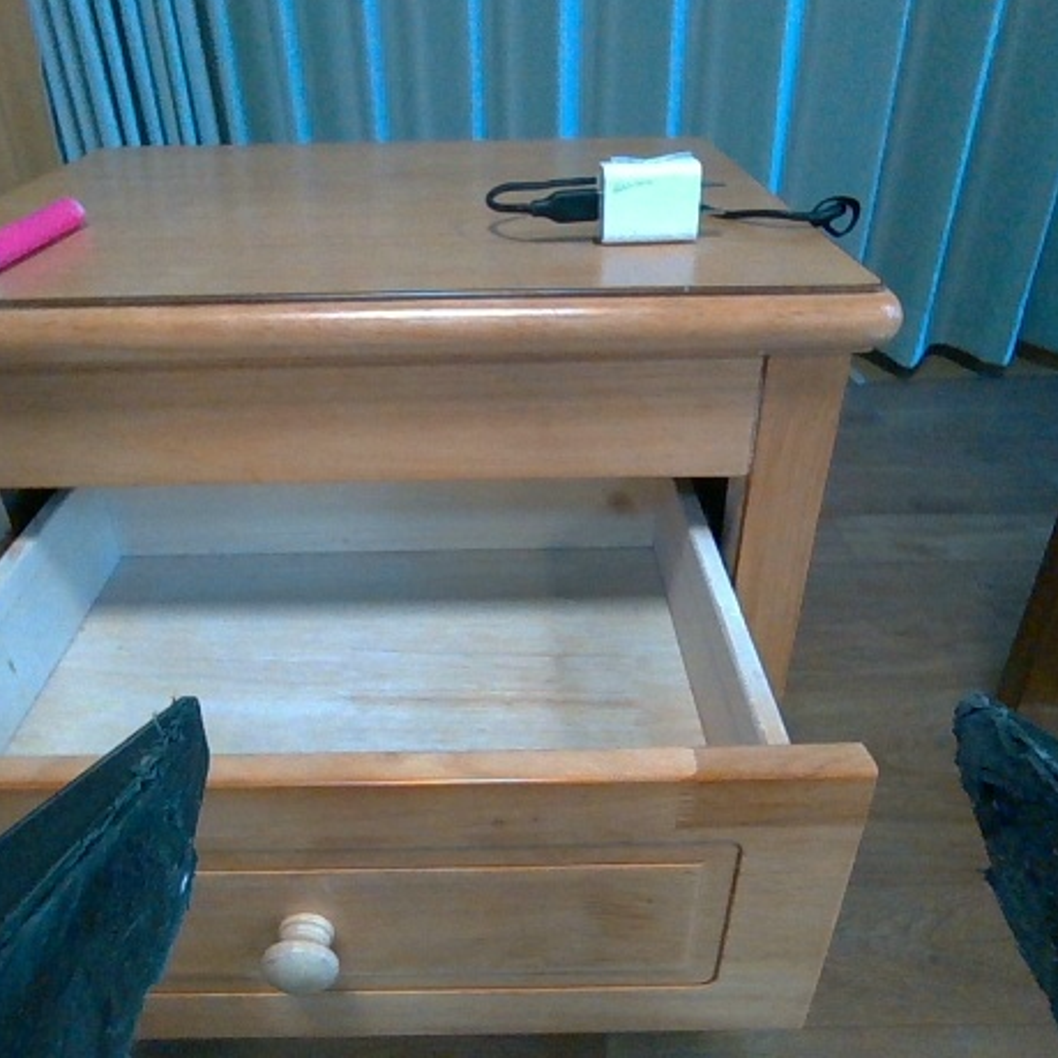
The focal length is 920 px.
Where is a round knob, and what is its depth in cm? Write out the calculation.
Position in the image: (305, 955)
Edge pixels: (266, 954), (335, 954)
Size in the image = 335 - 266 = 69 px
True size ~ 2.2 cm
Depth = focal length * true size / size in the image = 920 * 2.2 / 69 = 29.3 cm
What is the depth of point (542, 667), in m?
0.474
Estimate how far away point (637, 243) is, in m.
0.442
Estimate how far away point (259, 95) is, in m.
1.316
